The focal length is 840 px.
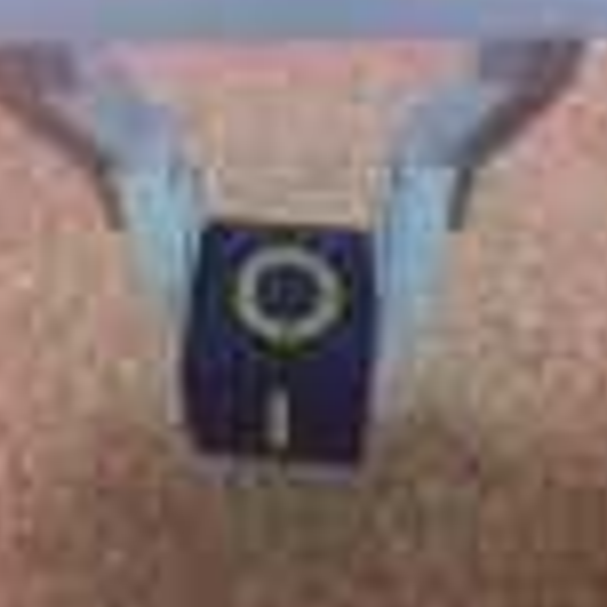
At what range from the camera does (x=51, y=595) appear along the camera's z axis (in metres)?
0.183

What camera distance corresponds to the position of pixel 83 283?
0.236 meters

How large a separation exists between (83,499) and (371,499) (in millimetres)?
67

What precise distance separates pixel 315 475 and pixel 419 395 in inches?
1.39

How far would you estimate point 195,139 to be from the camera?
27.2 cm

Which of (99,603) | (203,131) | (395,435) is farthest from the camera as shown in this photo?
(203,131)

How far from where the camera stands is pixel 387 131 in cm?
27.7

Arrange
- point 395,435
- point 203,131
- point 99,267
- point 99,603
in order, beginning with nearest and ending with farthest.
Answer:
point 99,603 → point 395,435 → point 99,267 → point 203,131

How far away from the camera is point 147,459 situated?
0.666 feet

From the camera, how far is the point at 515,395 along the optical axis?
216 mm

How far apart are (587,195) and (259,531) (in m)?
0.147

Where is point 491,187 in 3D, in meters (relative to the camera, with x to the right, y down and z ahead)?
(0.058, -0.036, 0.262)

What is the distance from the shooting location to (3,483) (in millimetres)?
198

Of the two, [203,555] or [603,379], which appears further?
[603,379]

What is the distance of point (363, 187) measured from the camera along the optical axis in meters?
0.261

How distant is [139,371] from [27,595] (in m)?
0.060

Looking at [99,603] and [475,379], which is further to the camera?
[475,379]

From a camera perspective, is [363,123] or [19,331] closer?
[19,331]

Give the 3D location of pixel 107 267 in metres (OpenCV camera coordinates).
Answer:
(-0.055, -0.010, 0.239)

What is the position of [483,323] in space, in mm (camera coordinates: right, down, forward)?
(49, 6, 231)

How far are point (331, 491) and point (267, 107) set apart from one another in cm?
14.0

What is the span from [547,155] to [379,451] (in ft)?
0.403

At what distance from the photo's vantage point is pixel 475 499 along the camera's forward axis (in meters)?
0.199
